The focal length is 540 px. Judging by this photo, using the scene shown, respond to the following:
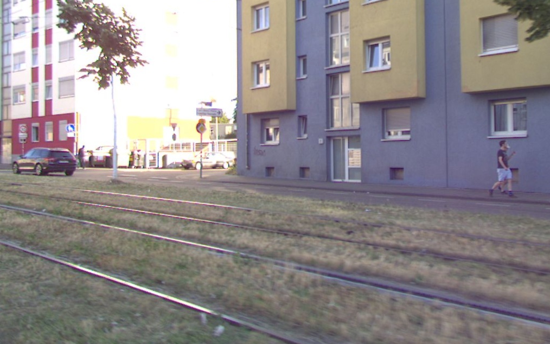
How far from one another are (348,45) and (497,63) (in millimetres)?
7591

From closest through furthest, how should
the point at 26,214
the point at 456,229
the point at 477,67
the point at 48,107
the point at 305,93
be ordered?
1. the point at 456,229
2. the point at 26,214
3. the point at 477,67
4. the point at 305,93
5. the point at 48,107

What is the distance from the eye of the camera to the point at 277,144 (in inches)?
1068

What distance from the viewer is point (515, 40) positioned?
17.2 metres

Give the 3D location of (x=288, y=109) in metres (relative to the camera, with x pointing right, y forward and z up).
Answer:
(0.70, 25.43, 2.87)

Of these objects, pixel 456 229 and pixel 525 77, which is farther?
pixel 525 77

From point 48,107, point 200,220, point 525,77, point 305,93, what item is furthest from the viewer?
point 48,107

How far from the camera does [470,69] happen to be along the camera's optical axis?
719 inches

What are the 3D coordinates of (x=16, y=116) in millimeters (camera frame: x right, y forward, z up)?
(-21714, 48093, 4670)

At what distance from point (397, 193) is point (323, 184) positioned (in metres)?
5.06

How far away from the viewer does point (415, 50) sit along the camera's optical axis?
65.5 feet

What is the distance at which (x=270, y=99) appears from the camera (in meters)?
26.2

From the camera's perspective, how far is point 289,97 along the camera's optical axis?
2541cm

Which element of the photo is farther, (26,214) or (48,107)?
(48,107)

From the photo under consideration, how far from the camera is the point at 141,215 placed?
1124cm

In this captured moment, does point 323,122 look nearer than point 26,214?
No

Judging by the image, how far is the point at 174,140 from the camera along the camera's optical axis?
42179 mm

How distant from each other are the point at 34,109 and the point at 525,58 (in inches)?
1582

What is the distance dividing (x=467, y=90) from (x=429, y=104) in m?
2.04

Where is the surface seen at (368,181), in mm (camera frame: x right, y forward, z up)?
(3961, 22517, -378)

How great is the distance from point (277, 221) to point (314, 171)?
50.4 feet

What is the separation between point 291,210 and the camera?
39.6 ft

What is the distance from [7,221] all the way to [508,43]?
15.4 meters
